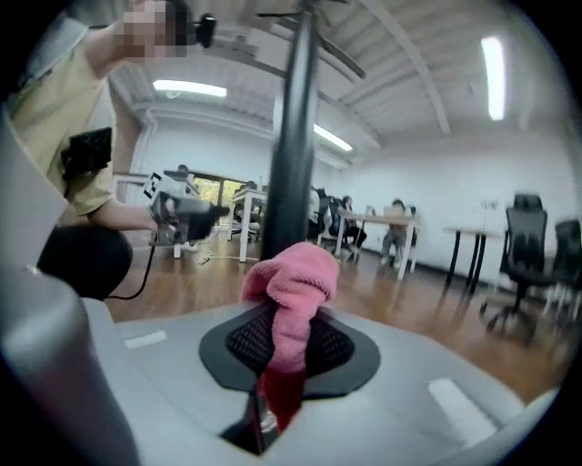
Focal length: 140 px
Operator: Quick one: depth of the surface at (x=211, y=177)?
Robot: The camera is separated from the surface at (x=211, y=177) by 2.97 m.
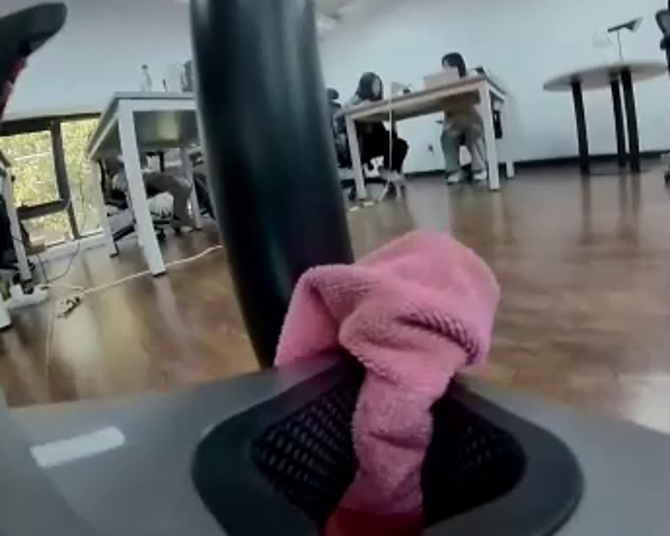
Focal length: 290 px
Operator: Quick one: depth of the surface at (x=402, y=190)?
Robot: The camera is separated from the surface at (x=402, y=190) by 2.56 m.
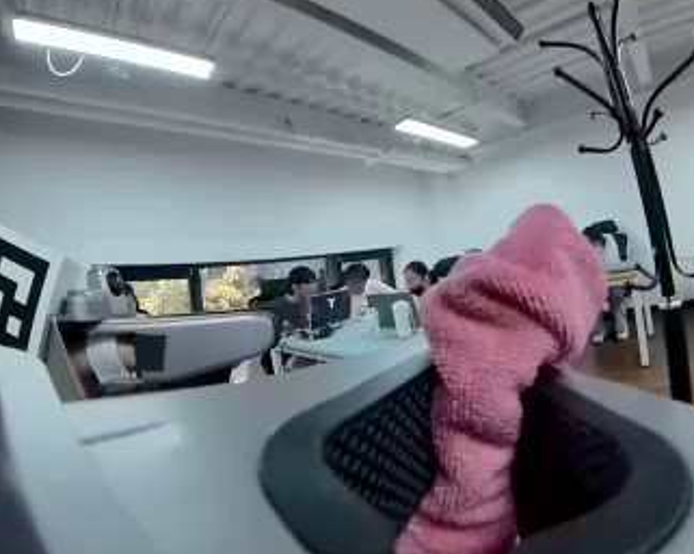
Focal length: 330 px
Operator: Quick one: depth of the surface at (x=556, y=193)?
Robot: The camera is separated from the surface at (x=556, y=193) by 3.29 m.
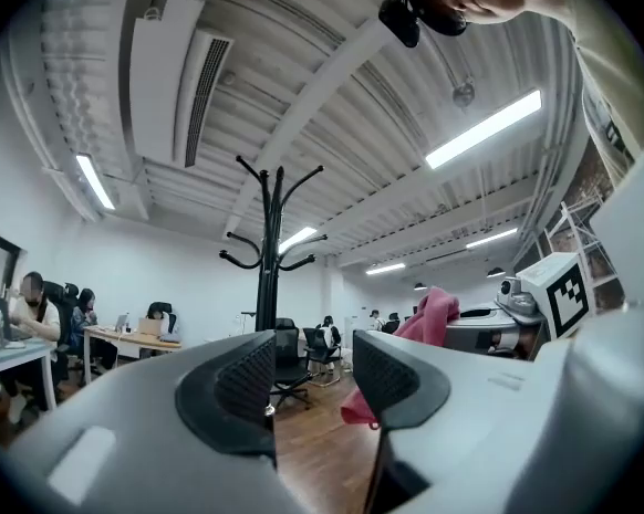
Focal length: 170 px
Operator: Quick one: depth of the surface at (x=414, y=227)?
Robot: The camera is separated from the surface at (x=414, y=227) by 3.35 m.
